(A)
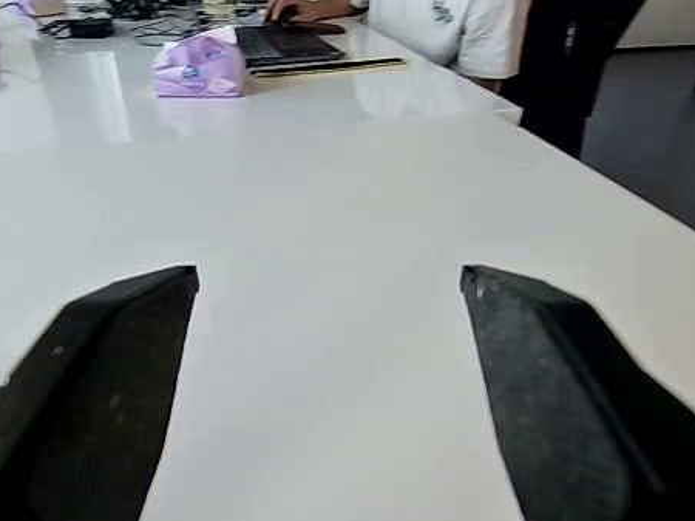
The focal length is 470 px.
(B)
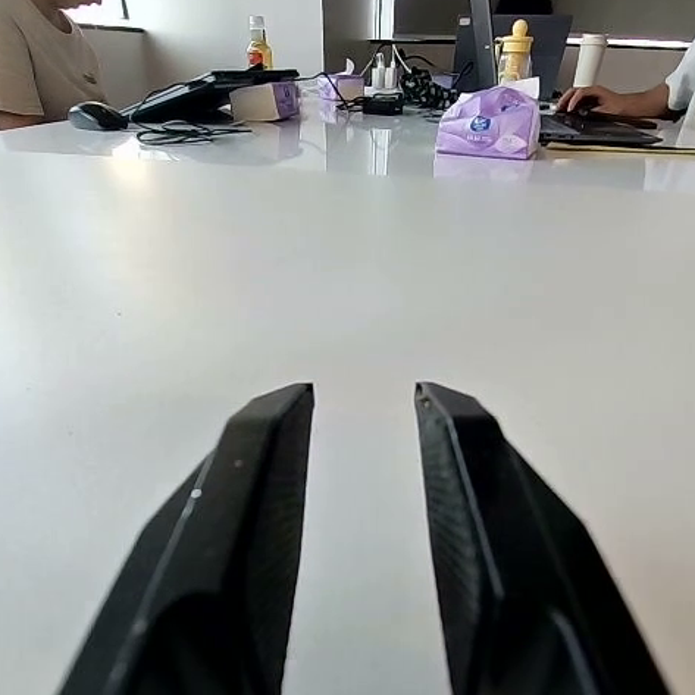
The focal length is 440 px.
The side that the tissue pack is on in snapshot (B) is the right.
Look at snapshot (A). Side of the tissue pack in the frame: left.
